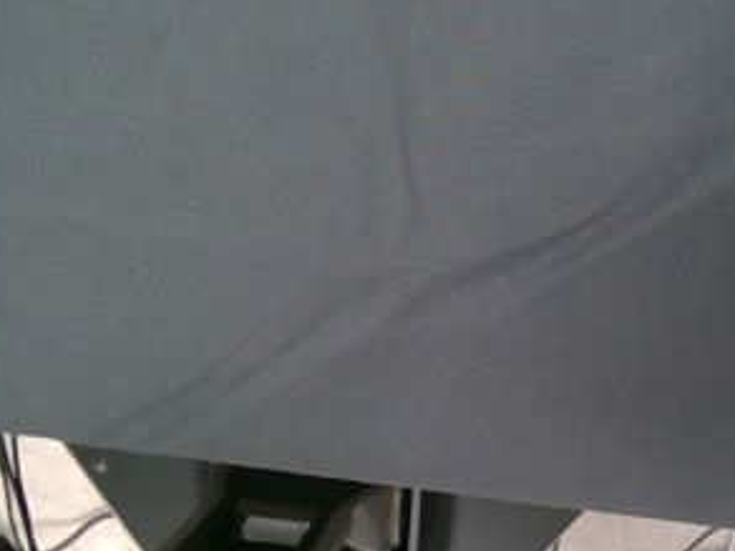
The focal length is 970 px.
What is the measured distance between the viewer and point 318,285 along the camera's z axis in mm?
252

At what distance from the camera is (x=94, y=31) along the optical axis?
9.44 inches

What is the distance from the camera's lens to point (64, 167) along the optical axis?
0.25 meters

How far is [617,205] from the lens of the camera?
0.23m

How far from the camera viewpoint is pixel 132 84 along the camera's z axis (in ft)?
0.80

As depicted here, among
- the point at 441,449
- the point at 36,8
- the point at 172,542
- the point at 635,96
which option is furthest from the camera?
the point at 172,542

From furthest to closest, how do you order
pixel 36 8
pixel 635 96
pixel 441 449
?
1. pixel 441 449
2. pixel 36 8
3. pixel 635 96

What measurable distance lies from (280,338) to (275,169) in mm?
45

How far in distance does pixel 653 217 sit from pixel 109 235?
135 mm

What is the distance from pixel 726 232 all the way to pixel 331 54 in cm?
10.2

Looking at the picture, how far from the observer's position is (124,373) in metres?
0.27

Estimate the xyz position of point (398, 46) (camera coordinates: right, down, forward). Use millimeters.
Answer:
(8, -51, 228)

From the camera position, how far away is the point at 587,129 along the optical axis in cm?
22.5

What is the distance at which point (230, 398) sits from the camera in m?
0.27

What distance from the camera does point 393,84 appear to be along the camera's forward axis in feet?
0.76

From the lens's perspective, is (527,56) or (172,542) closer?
(527,56)

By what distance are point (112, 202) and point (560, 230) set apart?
11.0cm

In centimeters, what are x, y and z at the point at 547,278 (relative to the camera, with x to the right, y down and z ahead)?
(4.5, 0.1, 24.0)

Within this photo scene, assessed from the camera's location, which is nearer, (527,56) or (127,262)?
(527,56)

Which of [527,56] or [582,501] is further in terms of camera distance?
[582,501]

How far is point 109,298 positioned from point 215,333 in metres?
0.03

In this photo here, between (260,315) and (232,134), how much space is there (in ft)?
0.15

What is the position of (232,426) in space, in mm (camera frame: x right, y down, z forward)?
(-36, 42, 272)
